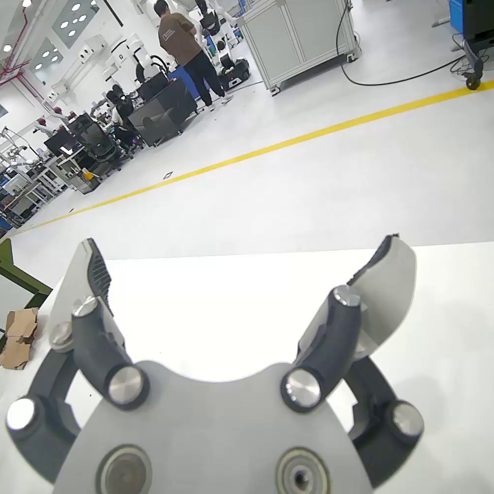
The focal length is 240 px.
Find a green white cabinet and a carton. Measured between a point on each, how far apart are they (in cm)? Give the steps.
Green white cabinet: pixel (6, 289), depth: about 102.5 cm
Carton: pixel (18, 339), depth: about 54.3 cm
Gap in the image plane: about 50.3 cm
Depth gap = 102.5 - 54.3 = 48.2 cm
Straight-line distance = sqrt(gap in the image plane^2 + depth gap^2) = sqrt(50.3^2 + 48.2^2) = 69.7 cm
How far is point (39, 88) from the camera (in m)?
4.859
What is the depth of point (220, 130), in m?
2.843
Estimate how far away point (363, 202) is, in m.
1.090
